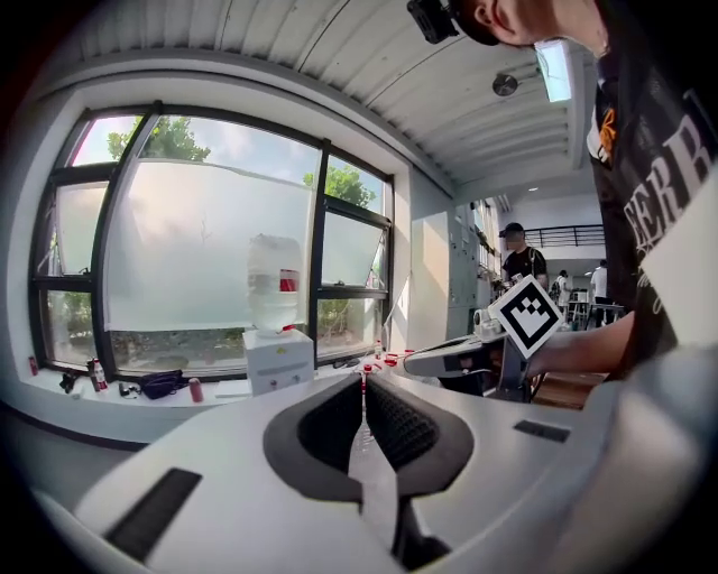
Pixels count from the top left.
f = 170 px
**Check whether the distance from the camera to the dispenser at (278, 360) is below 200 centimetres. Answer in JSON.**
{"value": true}

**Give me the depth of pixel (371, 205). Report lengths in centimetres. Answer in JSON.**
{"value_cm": 188.6}

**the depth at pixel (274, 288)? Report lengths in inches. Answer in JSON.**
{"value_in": 27.4}

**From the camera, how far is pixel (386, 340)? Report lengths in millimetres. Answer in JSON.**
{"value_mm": 1946}

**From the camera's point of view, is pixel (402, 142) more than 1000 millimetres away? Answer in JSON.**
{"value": true}

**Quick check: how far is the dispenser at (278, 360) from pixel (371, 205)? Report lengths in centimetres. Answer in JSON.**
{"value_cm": 185.3}

